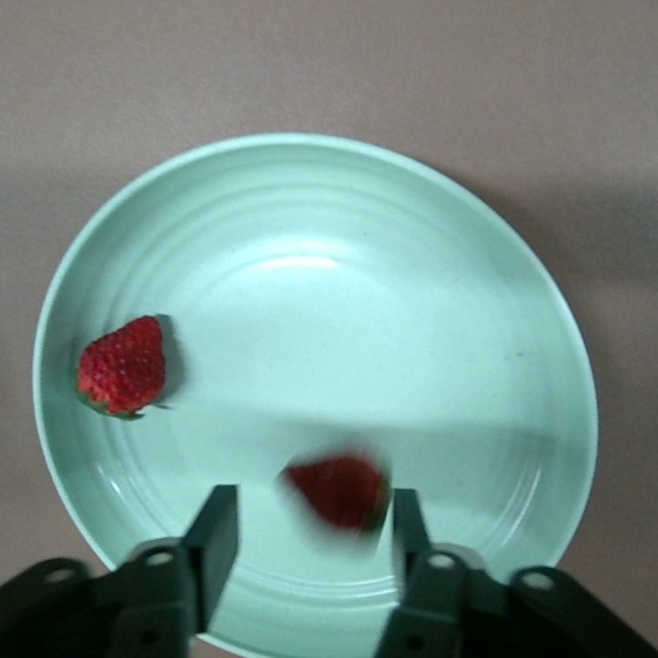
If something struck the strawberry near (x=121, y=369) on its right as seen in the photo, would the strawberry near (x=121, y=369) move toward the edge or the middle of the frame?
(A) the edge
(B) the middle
A
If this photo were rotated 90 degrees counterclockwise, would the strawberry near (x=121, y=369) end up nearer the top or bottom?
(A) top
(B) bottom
B
